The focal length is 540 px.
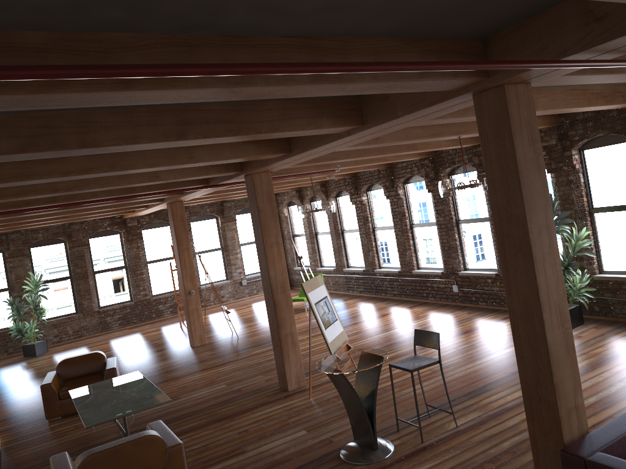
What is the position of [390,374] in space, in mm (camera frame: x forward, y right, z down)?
(5663, 815, 1729)

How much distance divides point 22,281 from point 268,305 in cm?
951

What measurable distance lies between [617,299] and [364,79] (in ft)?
23.0

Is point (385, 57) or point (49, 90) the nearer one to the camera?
point (49, 90)

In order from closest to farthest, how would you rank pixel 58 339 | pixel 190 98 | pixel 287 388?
pixel 190 98 → pixel 287 388 → pixel 58 339

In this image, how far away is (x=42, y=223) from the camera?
1278cm

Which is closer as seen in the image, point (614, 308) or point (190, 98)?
point (190, 98)

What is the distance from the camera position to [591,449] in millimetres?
3549

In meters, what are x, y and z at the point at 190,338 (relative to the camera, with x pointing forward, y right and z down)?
(11.48, -2.60, 2.73)

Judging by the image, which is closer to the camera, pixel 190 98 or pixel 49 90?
pixel 49 90

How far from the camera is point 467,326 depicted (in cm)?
942

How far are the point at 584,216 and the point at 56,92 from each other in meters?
8.29

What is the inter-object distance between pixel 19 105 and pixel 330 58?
1.58 m

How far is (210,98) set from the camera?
9.44 ft

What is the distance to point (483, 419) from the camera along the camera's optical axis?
5.63 metres

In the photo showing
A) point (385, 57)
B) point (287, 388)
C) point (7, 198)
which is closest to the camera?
point (385, 57)

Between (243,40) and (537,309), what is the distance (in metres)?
2.64

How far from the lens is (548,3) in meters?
3.10

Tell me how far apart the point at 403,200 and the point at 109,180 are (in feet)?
24.2

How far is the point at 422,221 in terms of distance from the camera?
12120 millimetres

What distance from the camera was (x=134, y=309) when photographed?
609 inches

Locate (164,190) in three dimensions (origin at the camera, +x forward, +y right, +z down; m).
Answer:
(8.53, -2.34, -0.29)

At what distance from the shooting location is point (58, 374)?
8.55m
